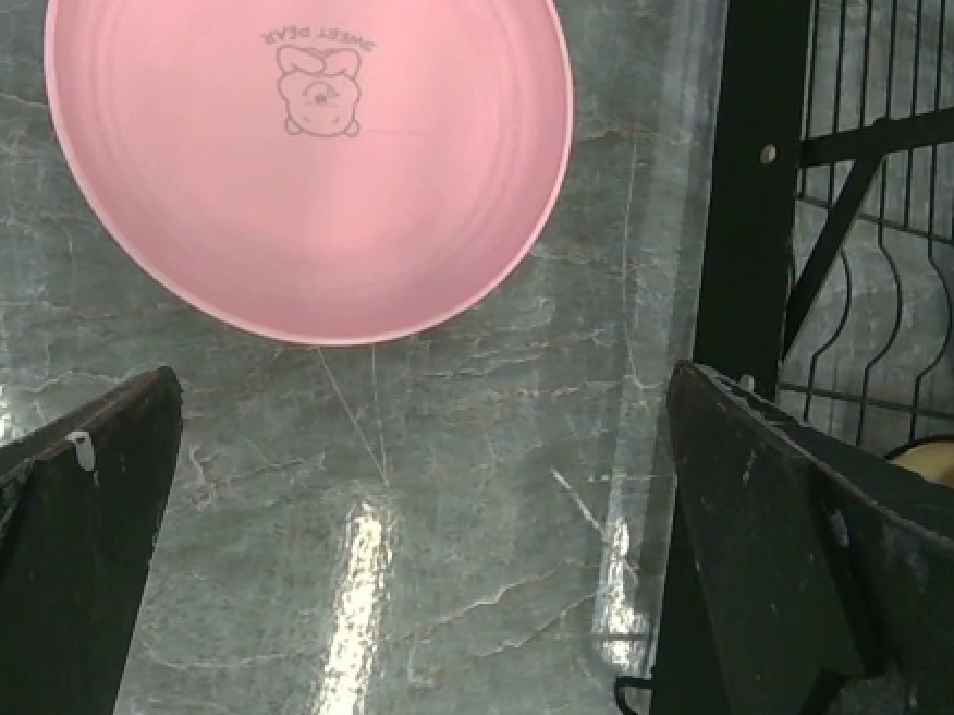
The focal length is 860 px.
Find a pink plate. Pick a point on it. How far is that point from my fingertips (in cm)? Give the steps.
Where the fingertips would meet: pixel (423, 389), depth ≈ 14.9 cm
Pink plate: pixel (306, 62), depth ≈ 33.3 cm
Forward = object depth − fingertip depth = 33.3 − 14.9 = 18.4 cm
Right of the fingertips ≈ -4.8 cm
Down from the fingertips ≈ -10.5 cm
Distance = √(forward² + right² + down²) = √(18.4² + (-4.8)² + (-10.5)²) = 21.7 cm
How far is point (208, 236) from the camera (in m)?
0.31
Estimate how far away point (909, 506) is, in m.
0.08
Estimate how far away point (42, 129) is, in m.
0.30
